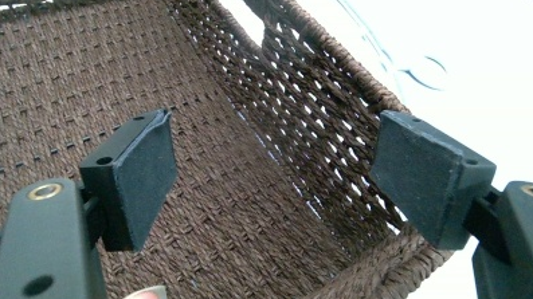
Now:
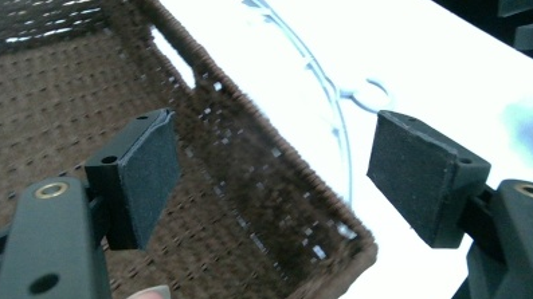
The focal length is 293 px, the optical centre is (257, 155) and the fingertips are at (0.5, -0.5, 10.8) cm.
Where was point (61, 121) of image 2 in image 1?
[114, 77]
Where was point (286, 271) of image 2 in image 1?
[342, 242]
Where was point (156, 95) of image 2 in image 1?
[208, 57]
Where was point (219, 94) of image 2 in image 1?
[296, 42]
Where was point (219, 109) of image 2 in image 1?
[290, 61]
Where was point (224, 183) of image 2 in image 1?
[279, 148]
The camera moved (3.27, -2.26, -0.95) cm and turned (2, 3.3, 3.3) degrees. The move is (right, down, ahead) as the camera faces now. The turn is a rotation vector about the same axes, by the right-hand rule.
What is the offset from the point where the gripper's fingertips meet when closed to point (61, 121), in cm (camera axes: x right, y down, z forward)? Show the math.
In image 1: (114, 77)
Lens distortion: small
With the camera's turn undone = (114, 77) rotated by (-2, -3.3, -3.3) degrees = (90, 95)
Parallax in x = 90 - 61 = 29 px
Pixels from centre = 90 - 257 = -167 px
Depth = (focal length * move right - pixels from centre * move ahead) / parallax = (293 * 3.27 - (-167) * (-0.95)) / 29 = (958.11 - 158.65) / 29 = 799.46 / 29 = 27.6 cm
Right of the camera ~ -18.8 cm
Down from the camera ~ -3.3 cm
Offset = (right, down, depth) - fingertips = (-18.8, -3.3, 27.6) - (0.5, -0.5, 10.8) = (-19.3, -2.8, 16.8) cm
Would the fingertips close on that exact spot? no
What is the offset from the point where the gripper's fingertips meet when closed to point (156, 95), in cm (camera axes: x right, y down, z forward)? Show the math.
In image 1: (208, 57)
Lens distortion: small
With the camera's turn undone = (208, 57) rotated by (-2, -3.3, -3.3) degrees = (186, 71)
Parallax in x = 186 - 156 = 30 px
Pixels from centre = 186 - 257 = -71 px
Depth = (focal length * move right - pixels from centre * move ahead) / parallax = (293 * 3.27 - (-71) * (-0.95)) / 30 = (958.11 - 67.45) / 30 = 890.66 / 30 = 29.7 cm
Right of the camera ~ -10.4 cm
Down from the camera ~ -6.1 cm
Offset = (right, down, depth) - fingertips = (-10.4, -6.1, 29.7) - (0.5, -0.5, 10.8) = (-10.9, -5.6, 18.9) cm
Would the fingertips close on that exact spot? no
